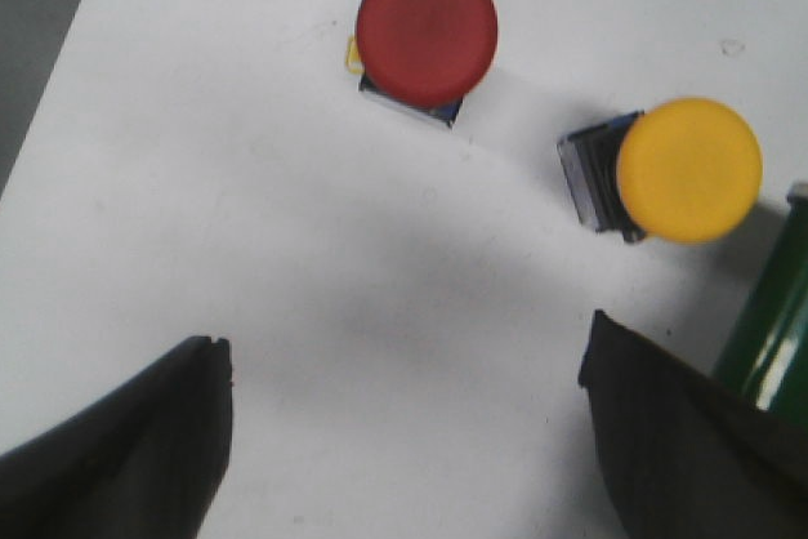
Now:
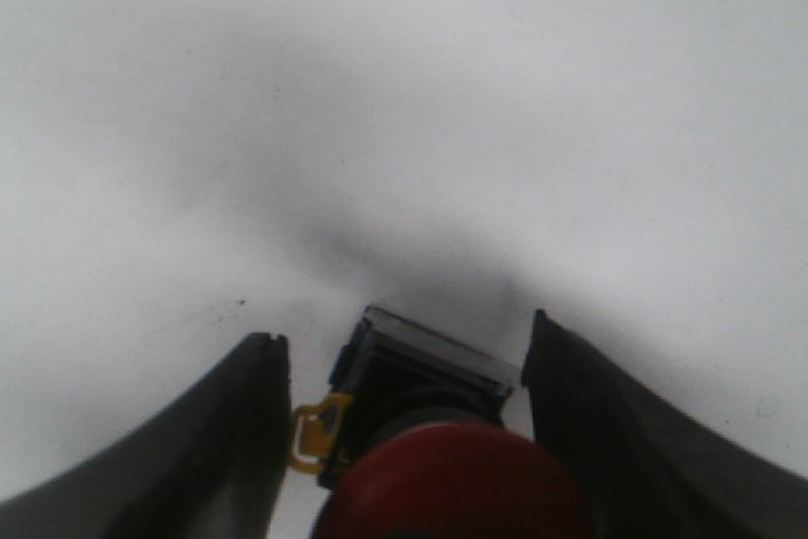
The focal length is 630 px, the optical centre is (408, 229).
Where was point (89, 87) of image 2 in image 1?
out of view
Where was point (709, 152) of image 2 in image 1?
out of view
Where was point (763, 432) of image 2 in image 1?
hidden
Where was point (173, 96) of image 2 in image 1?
out of view
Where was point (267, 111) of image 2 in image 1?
out of view
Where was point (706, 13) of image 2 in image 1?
out of view
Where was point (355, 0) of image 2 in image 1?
out of view
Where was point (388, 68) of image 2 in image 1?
out of view
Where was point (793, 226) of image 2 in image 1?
out of view
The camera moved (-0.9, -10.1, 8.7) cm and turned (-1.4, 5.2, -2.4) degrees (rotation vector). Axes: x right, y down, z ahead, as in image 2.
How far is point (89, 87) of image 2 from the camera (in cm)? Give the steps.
In image 1: out of view, so can't triangulate
Depth ≈ 14.5 cm
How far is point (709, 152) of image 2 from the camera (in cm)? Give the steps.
In image 1: out of view, so can't triangulate
Depth ≈ 16.0 cm
